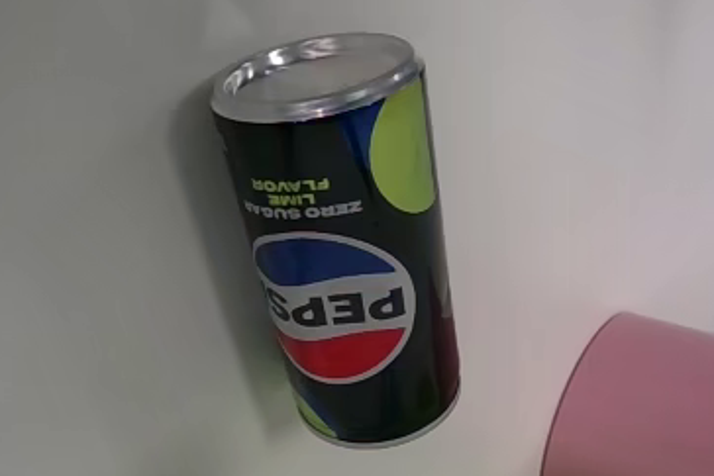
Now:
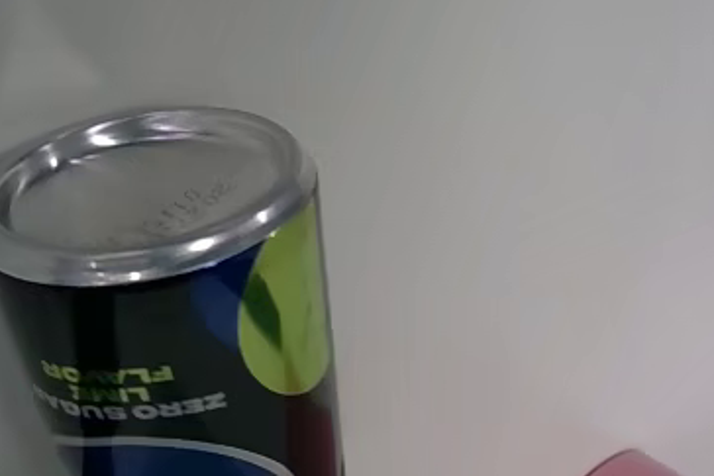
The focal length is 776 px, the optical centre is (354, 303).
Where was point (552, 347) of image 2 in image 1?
[551, 214]
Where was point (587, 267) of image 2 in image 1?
[565, 144]
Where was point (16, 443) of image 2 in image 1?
[236, 288]
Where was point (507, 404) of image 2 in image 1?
[528, 263]
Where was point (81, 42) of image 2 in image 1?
out of view
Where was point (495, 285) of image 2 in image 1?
[505, 161]
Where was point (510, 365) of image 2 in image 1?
[526, 228]
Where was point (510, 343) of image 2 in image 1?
[523, 210]
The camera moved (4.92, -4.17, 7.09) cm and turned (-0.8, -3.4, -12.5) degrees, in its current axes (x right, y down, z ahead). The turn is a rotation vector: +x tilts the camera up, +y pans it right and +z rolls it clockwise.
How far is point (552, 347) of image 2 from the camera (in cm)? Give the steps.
Match in image 1: (551, 214)
Lens distortion: small
Without the rotation = (551, 214) rotated by (0.8, 3.4, 12.5) degrees = (617, 252)
Shift in y = 252 - 347 = -95 px
Pixels from centre = 252 - 303 = -51 px
Depth = (focal length * move down - pixels from centre * move ahead) / shift = (776 * (-4.17) - (-51) * 7.09) / (-95) = (-3235.92 - (-361.59)) / (-95) = -2874.33 / (-95) = 30.3 cm
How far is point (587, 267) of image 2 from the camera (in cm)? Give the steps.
Match in image 1: (565, 144)
Lens distortion: small
Without the rotation = (565, 144) rotated by (0.8, 3.4, 12.5) degrees = (647, 185)
Shift in y = 185 - 267 = -82 px
Pixels from centre = 185 - 303 = -118 px
Depth = (focal length * move down - pixels from centre * move ahead) / shift = (776 * (-4.17) - (-118) * 7.09) / (-82) = (-3235.92 - (-836.62)) / (-82) = -2399.3 / (-82) = 29.3 cm
